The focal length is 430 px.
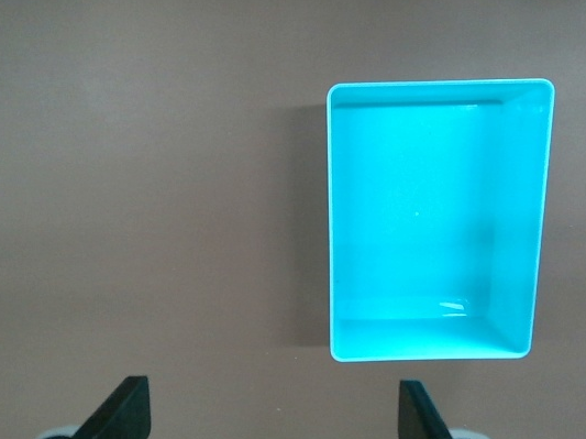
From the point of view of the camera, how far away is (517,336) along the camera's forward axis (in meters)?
0.480

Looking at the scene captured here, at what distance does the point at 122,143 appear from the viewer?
0.566 meters

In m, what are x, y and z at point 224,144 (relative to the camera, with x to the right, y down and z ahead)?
(-0.088, -0.097, 0.561)

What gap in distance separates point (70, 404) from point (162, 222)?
1.045 ft

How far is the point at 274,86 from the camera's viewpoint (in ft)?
1.791

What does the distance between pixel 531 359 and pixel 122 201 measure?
2.011 feet

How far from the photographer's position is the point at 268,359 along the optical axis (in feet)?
1.995

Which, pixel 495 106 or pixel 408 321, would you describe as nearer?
pixel 495 106

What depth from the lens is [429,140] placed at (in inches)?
21.48

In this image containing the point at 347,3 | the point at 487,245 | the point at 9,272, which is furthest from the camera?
the point at 9,272

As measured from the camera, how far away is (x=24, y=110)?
1.854 feet

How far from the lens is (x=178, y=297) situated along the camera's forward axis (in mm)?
599

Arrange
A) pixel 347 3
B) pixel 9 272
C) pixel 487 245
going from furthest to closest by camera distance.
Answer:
pixel 9 272
pixel 487 245
pixel 347 3

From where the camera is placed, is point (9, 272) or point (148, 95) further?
point (9, 272)

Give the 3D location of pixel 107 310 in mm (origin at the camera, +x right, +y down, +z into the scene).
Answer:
(-264, 130, 607)

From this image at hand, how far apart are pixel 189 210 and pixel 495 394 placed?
51.0 centimetres

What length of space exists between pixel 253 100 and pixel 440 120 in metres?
0.240

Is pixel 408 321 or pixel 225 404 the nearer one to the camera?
pixel 408 321

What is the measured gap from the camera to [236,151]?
56.1 centimetres

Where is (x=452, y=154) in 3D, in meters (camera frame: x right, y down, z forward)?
(0.206, -0.084, 0.546)

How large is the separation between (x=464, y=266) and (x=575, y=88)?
0.868ft

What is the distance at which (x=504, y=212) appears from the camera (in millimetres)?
525

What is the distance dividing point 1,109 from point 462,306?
0.668 m
